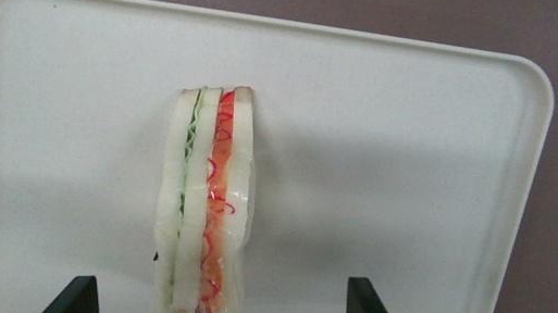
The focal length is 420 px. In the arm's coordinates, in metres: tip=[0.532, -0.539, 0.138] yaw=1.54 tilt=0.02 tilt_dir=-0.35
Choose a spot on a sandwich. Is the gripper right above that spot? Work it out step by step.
Sandwich: at (207, 218)
Where the gripper would land: (233, 232)
Gap right in the image ≈ -0.013 m
Gap up in the image ≈ 0.006 m
Image right, in the arm's axes = (cos(yaw), sin(yaw)) = (cos(1.54), sin(1.54)) = (0.031, 1.000)
Image up, in the arm's axes = (-sin(yaw), cos(yaw)) = (-1.000, 0.031)
Move = gap right · image right + gap up · image up = -0.013 · (0.031, 1.000) + 0.006 · (-1.000, 0.031) = (-0.006, -0.013) m
Target = tip + move = (0.532, -0.539) + (-0.006, -0.013) = (0.526, -0.552) m
Distance to move = √((-0.006)² + (-0.013)²) = 0.014 m
Lined up (within 0.02 m)? 0.014 < 0.02, so yes
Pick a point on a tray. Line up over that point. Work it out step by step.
Tray: at (429, 132)
Where the gripper would land: (233, 232)
Gap right in the image ≈ 0.128 m
Gap up in the image ≈ 0.039 m
Image right, in the arm's axes = (cos(yaw), sin(yaw)) = (cos(1.54), sin(1.54)) = (0.031, 1.000)
Image up, in the arm's axes = (-sin(yaw), cos(yaw)) = (-1.000, 0.031)
Move = gap right · image right + gap up · image up = 0.128 · (0.031, 1.000) + 0.039 · (-1.000, 0.031) = (-0.035, 0.129) m
Target = tip + move = (0.532, -0.539) + (-0.035, 0.129) = (0.497, -0.410) m
Distance to move = √((-0.035)² + 0.129²) = 0.134 m
Lined up before moving (within 0.02 m)? 0.134 ≥ 0.02, so no
